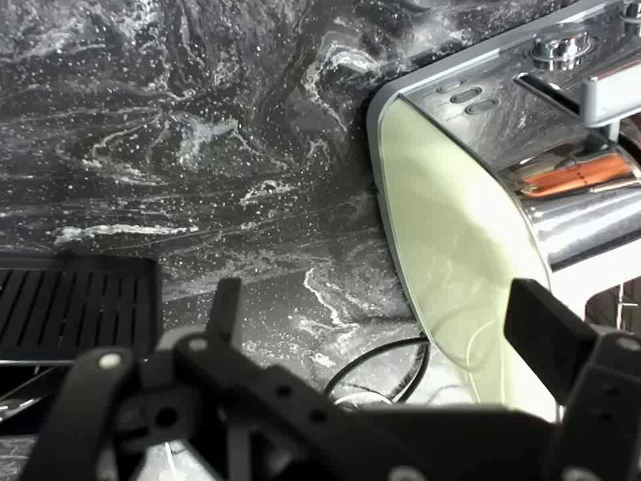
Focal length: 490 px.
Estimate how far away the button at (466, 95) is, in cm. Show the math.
Real size ~ 1.9 cm
Edges: (450, 101), (481, 90)
Apparent size = sqrt((481 - 450)**2 + (101 - 90)**2) = 33 px
Depth = focal length * real size / apparent size = 490 * 1.9 / 33 = 28.2 cm
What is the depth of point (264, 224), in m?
0.38
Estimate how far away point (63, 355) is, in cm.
28.0
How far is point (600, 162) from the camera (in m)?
0.22
